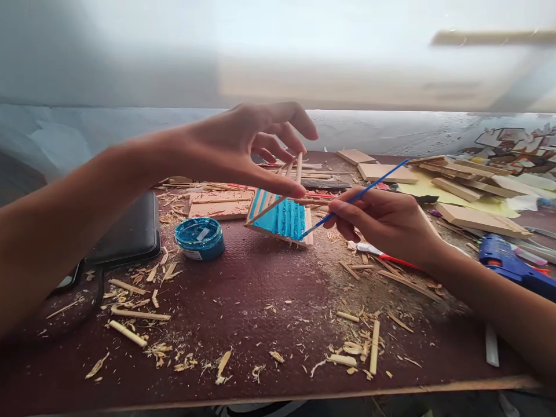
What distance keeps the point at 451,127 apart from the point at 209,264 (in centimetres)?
85.4

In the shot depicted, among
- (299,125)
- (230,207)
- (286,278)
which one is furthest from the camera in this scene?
(230,207)

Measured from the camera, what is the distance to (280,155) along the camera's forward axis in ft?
0.721

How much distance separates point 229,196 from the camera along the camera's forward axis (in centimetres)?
33.8

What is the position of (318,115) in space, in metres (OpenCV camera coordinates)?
(0.109, -0.337, 0.517)

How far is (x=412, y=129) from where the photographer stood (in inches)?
24.08

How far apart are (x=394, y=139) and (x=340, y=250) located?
59.3cm

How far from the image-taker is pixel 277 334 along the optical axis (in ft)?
0.593

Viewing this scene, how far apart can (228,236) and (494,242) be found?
0.387m

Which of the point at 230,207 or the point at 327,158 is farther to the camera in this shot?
the point at 327,158

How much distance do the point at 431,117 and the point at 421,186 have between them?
0.346 meters

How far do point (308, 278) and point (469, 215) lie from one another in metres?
0.317

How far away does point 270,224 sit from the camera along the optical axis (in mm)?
242

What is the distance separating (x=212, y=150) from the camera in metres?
0.129

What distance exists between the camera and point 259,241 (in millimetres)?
274

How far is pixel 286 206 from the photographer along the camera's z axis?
28.5 centimetres

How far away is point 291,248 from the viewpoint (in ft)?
0.887

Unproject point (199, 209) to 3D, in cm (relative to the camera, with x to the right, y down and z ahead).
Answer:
(-12.9, 0.2, 29.7)

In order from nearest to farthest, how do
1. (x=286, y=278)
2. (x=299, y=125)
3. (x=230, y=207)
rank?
(x=299, y=125), (x=286, y=278), (x=230, y=207)

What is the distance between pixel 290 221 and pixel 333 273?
10.3 centimetres

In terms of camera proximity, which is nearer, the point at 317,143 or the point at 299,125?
the point at 299,125

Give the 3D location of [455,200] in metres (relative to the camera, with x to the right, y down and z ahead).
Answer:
(0.354, -0.022, 0.406)

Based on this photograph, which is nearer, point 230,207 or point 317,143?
point 230,207
